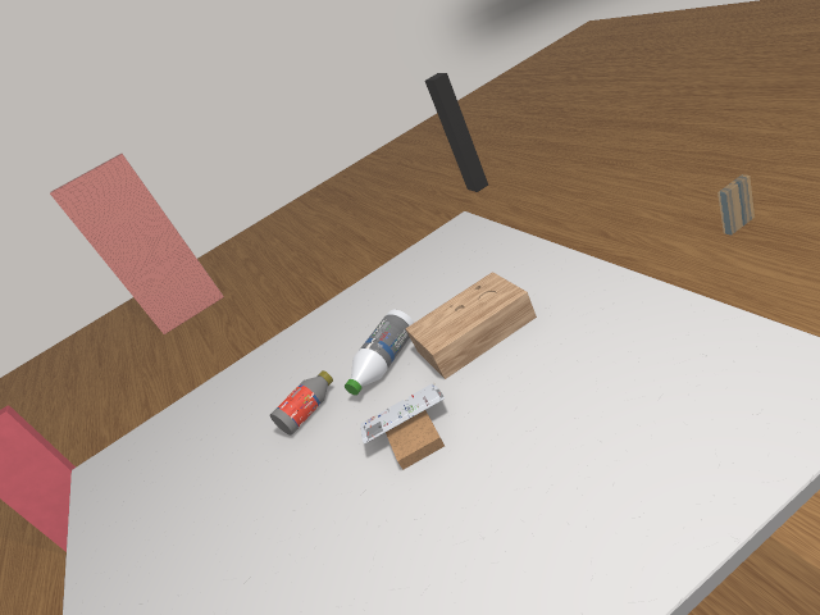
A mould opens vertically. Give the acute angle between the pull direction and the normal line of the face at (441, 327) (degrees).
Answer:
0
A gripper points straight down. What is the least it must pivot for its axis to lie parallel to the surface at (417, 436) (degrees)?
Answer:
90
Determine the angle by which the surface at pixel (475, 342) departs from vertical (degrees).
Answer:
0
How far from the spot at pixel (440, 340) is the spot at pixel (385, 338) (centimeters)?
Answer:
12.8
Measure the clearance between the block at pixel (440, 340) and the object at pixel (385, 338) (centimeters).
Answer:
2.1
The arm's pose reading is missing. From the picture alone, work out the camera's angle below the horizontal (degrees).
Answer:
30
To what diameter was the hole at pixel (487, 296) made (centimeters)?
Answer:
3.6
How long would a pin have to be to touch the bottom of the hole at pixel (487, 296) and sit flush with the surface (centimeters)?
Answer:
0.3
